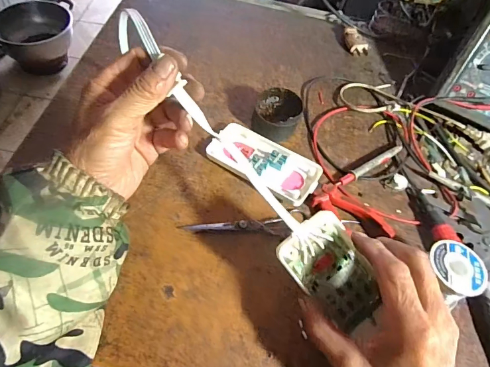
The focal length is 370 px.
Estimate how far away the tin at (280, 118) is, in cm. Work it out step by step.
Opposite edges: (288, 89), (266, 138)
True span ≈ 6.8 cm
Span in the image = √((288 − 266)² + (138 − 89)²) = 54 px
Depth = focal length × true span / span in the image = 370 × 6.8 / 54 = 46.6 cm
